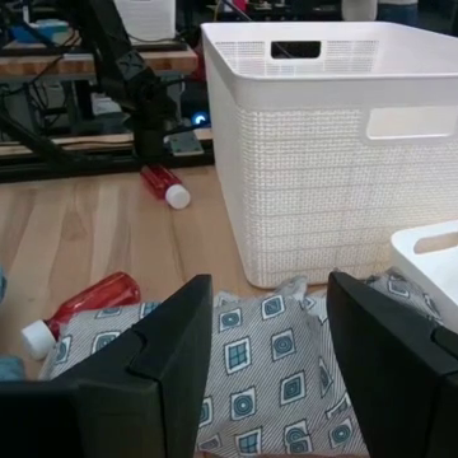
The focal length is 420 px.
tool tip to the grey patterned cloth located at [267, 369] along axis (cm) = 11.7
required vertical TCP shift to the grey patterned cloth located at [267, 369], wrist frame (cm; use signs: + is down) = 12.0
